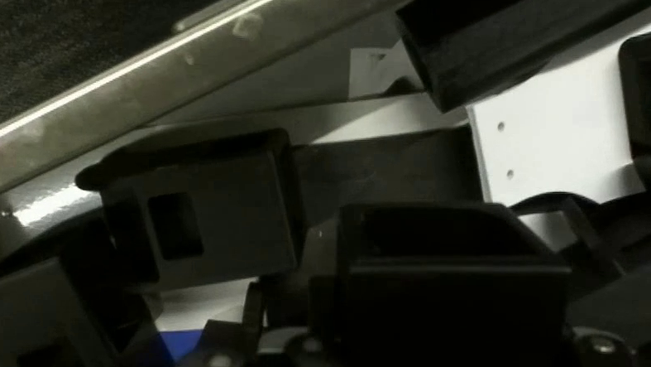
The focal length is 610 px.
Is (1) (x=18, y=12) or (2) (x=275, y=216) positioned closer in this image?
(2) (x=275, y=216)

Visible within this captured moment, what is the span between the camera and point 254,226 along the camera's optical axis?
0.209 m

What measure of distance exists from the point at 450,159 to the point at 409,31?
60 millimetres

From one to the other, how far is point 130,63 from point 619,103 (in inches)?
6.96

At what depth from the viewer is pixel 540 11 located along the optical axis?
19.8 cm

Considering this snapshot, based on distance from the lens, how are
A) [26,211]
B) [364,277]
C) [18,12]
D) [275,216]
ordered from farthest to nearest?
1. [18,12]
2. [26,211]
3. [275,216]
4. [364,277]

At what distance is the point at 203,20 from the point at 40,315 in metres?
0.128

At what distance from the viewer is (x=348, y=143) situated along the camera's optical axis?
24.4cm

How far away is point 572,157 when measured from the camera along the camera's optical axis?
0.235 metres

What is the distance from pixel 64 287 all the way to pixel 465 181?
15.9 centimetres

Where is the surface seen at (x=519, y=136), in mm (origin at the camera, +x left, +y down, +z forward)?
(-70, -17, 224)

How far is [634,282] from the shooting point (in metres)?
0.213

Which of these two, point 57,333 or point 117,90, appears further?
point 57,333

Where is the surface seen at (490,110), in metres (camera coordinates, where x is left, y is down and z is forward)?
(-0.058, -0.025, 0.217)

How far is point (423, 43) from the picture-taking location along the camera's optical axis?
0.666 ft

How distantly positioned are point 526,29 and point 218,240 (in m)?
0.123

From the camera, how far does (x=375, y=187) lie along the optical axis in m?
0.248

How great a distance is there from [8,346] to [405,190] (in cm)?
16.6

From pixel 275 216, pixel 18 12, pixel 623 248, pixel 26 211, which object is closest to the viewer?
pixel 275 216

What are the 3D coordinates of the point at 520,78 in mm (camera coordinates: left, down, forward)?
(-69, -37, 221)

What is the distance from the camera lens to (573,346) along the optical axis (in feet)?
0.418

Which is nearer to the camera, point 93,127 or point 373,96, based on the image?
point 93,127

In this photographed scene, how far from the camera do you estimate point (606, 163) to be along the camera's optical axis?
0.239 m
